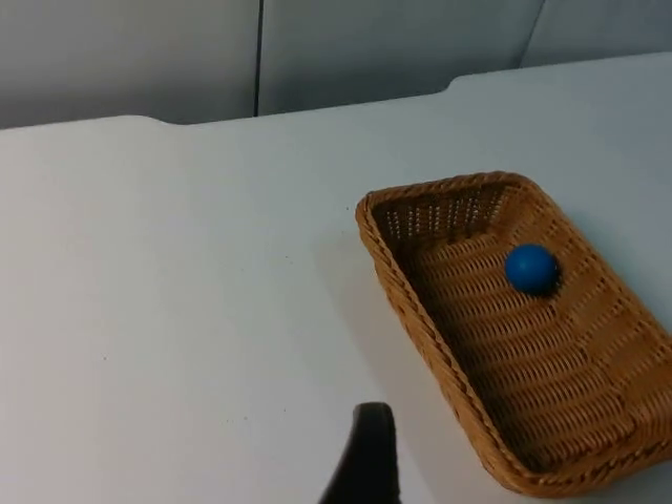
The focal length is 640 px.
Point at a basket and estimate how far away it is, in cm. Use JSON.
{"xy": [426, 335], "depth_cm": 49.2}
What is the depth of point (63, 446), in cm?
45.6
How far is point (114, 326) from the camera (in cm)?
52.9
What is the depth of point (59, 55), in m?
0.667
